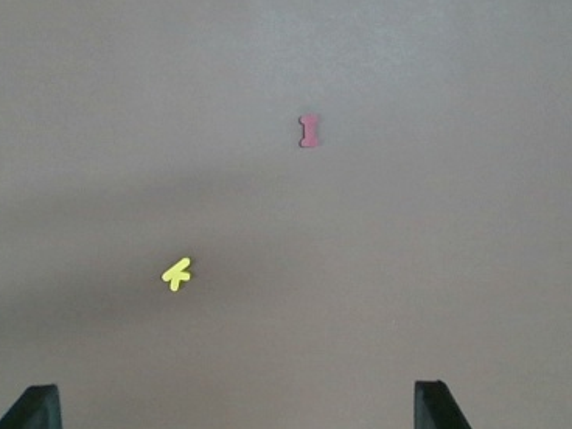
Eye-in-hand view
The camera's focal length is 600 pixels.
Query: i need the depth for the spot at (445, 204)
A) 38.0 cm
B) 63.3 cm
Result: B) 63.3 cm
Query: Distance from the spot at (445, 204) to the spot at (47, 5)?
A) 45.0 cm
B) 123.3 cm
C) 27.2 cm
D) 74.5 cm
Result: A) 45.0 cm
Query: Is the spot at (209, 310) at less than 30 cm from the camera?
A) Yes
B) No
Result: B) No
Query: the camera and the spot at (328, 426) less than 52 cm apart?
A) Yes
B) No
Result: B) No
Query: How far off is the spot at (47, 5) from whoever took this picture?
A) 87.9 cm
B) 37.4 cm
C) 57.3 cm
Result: C) 57.3 cm
